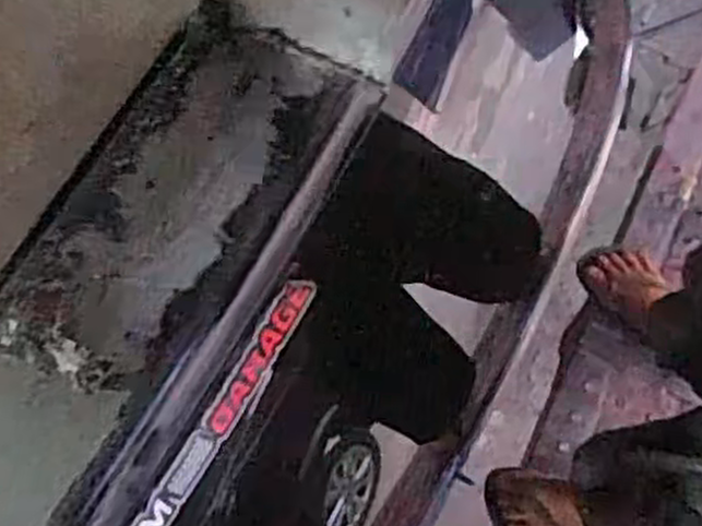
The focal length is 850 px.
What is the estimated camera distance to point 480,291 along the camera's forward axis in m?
1.232

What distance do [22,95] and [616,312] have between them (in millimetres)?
1035

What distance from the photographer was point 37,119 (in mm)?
558

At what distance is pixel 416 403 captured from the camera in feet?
3.976

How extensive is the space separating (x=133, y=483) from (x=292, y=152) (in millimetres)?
242

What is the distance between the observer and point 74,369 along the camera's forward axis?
0.527 meters

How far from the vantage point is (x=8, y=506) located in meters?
0.532

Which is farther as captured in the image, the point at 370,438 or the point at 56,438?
the point at 370,438

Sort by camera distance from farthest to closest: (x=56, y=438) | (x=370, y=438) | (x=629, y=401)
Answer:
(x=629, y=401) → (x=370, y=438) → (x=56, y=438)

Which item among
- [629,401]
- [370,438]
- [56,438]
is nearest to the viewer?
[56,438]

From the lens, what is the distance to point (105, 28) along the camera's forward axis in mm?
577

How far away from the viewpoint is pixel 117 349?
534 millimetres

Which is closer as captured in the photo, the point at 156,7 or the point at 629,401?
the point at 156,7

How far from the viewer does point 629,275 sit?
1348 millimetres

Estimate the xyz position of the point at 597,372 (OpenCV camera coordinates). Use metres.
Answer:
(0.391, 0.171, 1.354)

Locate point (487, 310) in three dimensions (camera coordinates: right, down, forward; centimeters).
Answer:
(19.4, 6.5, 120.5)

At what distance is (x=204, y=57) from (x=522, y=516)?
3.101 ft

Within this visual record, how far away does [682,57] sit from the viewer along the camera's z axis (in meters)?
2.064

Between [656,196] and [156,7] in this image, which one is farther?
[656,196]

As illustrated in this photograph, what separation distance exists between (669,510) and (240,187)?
42.6cm

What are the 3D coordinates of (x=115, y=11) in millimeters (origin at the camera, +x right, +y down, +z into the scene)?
(-162, -174, 581)

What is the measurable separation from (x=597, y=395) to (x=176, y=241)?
96.7cm

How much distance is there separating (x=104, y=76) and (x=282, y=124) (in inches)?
4.89
